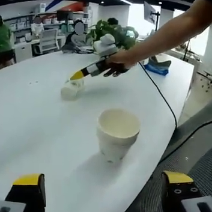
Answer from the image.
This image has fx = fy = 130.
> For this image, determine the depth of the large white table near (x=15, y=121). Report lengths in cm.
32.5 centimeters.
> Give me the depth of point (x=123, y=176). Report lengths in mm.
231 millimeters.
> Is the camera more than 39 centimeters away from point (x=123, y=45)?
Yes.
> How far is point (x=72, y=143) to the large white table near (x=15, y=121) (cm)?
21.4 centimeters.
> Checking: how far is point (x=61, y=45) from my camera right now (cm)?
288.7 centimeters.
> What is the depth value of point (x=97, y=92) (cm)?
50.2 centimeters.
